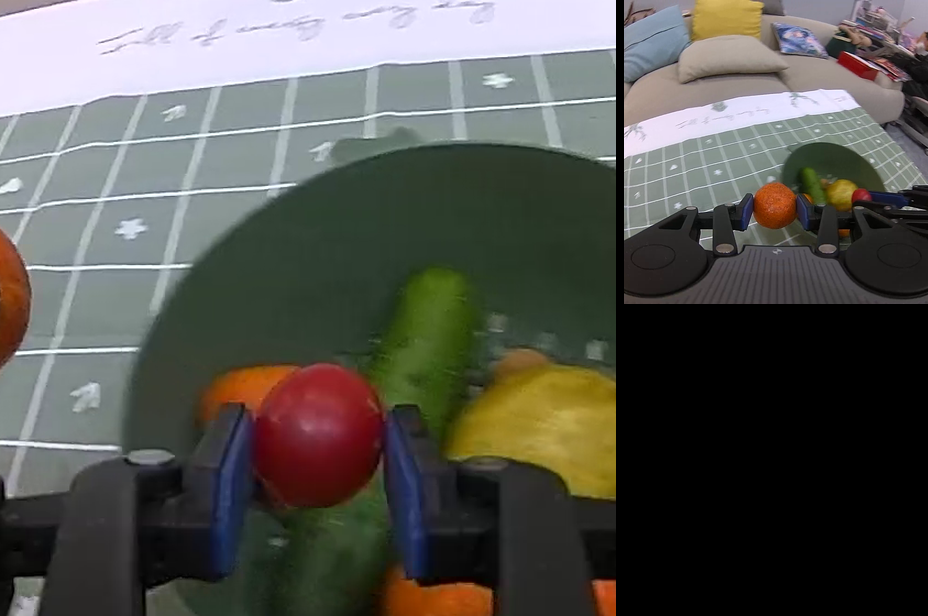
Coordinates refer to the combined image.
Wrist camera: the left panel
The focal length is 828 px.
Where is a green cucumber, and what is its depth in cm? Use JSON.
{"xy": [428, 335], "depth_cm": 27.6}
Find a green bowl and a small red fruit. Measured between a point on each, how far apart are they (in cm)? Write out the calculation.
Green bowl: at (553, 213), depth ≈ 28.8 cm
Small red fruit: at (318, 432), depth ≈ 14.0 cm
Offset across the image ≈ 9.3 cm
Depth offset = 28.8 − 14.0 = 14.8 cm
Total distance = √(offset across the image² + depth offset²) = √(9.3² + 14.8²) = 17.5 cm
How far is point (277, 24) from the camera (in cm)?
53.9
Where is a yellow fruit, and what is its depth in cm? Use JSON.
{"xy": [559, 427], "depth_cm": 22.7}
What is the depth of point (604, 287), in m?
0.29
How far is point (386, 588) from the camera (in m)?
0.23
